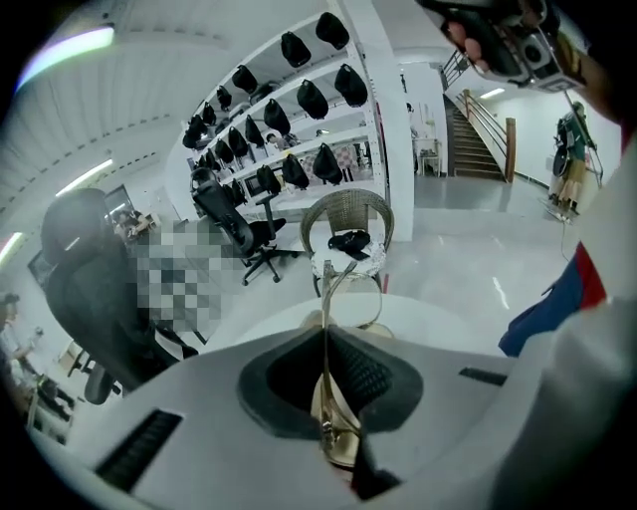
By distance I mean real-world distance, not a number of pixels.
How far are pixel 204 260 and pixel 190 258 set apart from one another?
151mm

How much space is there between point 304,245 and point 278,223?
69.8 cm

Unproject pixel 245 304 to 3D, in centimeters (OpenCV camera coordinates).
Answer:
(-71.0, 48.2, 126.5)

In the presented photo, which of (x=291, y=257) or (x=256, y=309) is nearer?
(x=256, y=309)

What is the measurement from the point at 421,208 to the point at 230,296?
216.8 centimetres

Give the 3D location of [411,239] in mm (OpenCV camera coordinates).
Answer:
(908, -132, 1379)

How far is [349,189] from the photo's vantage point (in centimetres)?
92.1

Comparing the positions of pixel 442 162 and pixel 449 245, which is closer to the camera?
pixel 449 245

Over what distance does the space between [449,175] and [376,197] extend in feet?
9.257

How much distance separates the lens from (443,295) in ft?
2.768

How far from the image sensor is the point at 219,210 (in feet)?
3.555

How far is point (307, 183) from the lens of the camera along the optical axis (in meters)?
1.047

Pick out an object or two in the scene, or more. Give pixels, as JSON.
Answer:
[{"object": "glasses", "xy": [356, 301]}]

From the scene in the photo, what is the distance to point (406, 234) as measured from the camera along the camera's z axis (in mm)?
1371

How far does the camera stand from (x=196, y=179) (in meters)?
0.886

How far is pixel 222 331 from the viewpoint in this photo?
3.490ft

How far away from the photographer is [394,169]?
1100mm

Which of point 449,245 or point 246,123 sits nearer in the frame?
point 246,123
